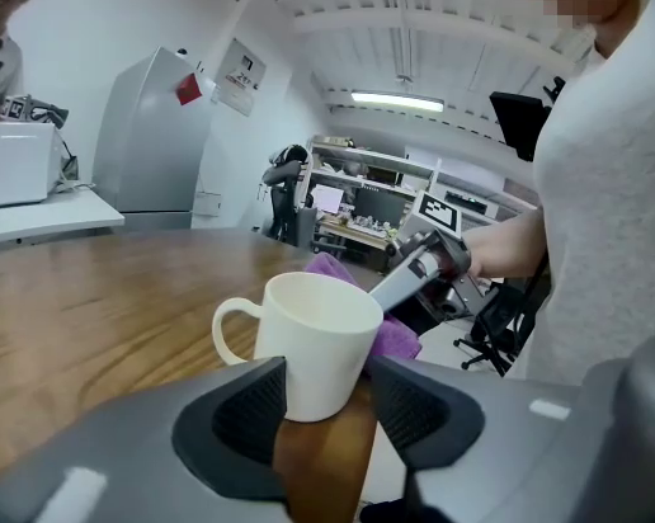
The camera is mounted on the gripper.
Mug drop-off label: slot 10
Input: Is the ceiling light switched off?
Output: No, it's on.
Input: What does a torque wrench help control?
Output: How tightly a fastener is turned
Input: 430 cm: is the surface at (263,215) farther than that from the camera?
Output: Nope.
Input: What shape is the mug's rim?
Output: Round
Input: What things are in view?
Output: Mug, purple cloth, wooden table, fridge, shelves, office chair, grippers, person
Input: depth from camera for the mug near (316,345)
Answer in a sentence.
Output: In this image, the depth of the mug near (316,345) is roughly 10 cm.
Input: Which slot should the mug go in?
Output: The mug should go in slot 10.
